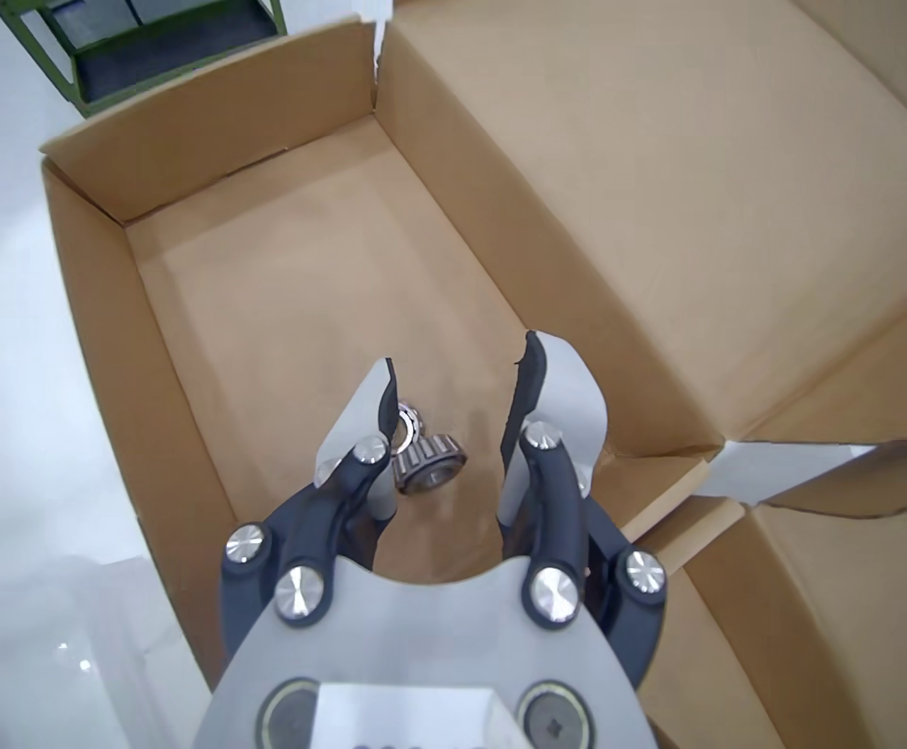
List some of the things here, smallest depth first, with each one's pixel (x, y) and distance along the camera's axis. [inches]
1. brown cardboard box: [705, 198]; 5.8 in
2. metal roller bearing: [431, 462]; 6.1 in
3. brown cardboard box: [240, 240]; 8.6 in

